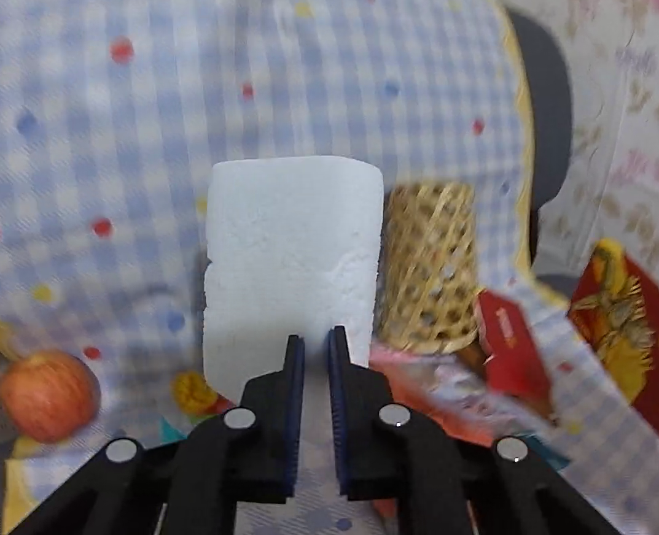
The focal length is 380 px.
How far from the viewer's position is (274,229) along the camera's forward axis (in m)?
0.131

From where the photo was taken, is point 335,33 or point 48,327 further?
point 335,33

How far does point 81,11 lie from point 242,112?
0.468 ft

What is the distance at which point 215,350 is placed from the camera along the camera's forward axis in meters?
0.151

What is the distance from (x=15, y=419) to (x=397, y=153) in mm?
387

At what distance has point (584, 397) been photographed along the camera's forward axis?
10.87 inches

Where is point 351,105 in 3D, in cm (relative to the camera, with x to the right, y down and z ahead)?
(1.9, -13.3, 29.0)

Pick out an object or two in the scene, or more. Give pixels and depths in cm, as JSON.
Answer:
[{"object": "apple", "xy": [48, 394], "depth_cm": 20.5}, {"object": "white foam block", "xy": [292, 262], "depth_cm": 13.1}]

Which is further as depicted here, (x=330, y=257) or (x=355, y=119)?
(x=355, y=119)

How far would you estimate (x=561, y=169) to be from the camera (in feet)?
1.453

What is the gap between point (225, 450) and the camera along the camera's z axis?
0.066 metres

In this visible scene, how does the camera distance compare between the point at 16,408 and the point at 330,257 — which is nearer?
the point at 330,257

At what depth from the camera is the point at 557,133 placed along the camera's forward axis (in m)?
0.417

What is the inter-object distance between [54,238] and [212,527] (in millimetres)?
230

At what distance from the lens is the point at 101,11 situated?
172 mm

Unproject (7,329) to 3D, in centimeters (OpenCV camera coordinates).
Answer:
(-24.2, 5.0, 20.6)

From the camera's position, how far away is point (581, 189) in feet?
1.725

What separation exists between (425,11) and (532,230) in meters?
0.326
